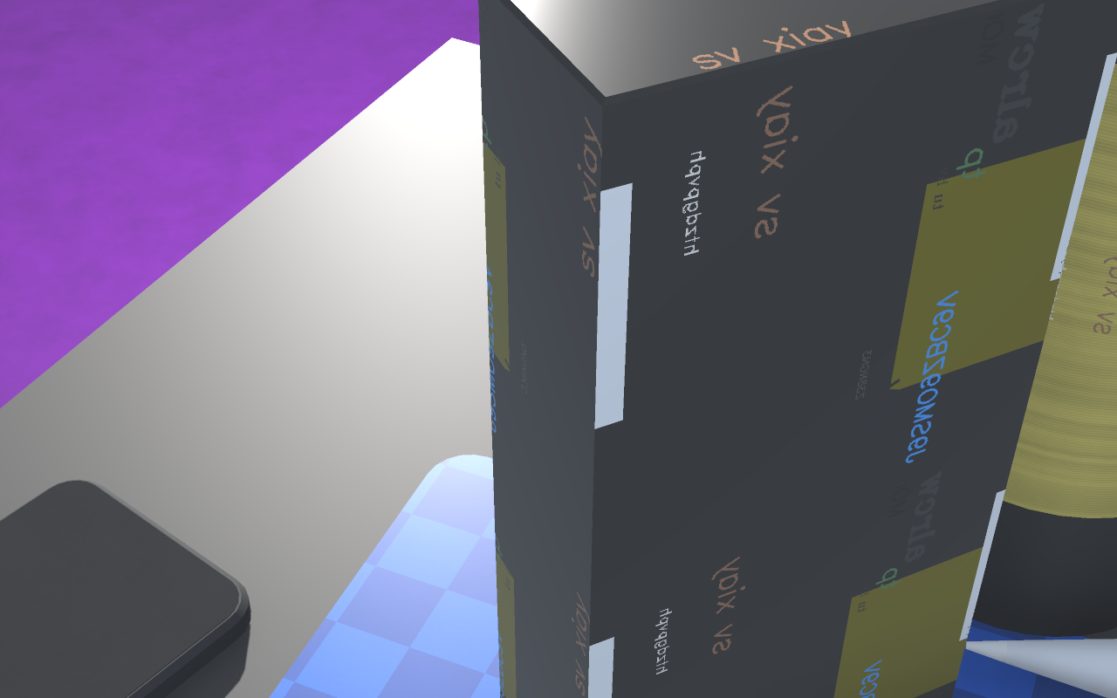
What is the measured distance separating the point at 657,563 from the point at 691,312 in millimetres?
52

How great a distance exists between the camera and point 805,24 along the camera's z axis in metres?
0.217

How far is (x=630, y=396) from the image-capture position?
0.775 ft

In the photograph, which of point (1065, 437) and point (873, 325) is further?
point (1065, 437)

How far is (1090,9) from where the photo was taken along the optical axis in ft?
0.759

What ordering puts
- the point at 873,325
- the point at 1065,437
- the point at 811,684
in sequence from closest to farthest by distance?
the point at 873,325, the point at 811,684, the point at 1065,437

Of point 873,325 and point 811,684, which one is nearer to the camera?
point 873,325

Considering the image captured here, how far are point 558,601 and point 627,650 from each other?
0.015 meters

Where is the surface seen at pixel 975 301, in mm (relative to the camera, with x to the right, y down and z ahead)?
(69, -8, 260)

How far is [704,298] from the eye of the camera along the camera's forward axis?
0.231m

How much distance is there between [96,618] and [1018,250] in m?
0.227

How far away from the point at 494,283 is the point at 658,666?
0.076m

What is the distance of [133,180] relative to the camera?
2.119m

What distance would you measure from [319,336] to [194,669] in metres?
0.126

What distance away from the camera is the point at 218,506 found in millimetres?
407

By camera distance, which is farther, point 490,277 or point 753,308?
point 490,277

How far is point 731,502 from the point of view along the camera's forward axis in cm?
26.3

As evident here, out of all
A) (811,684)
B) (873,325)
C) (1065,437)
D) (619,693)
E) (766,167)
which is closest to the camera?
(766,167)

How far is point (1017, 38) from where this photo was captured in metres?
0.228

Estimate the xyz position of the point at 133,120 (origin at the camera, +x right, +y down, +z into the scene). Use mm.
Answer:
(-602, -323, 2236)

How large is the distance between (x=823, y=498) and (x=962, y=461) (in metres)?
0.031

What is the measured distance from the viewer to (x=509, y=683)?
1.066 ft

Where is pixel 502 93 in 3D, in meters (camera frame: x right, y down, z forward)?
(-0.008, -0.038, 0.233)
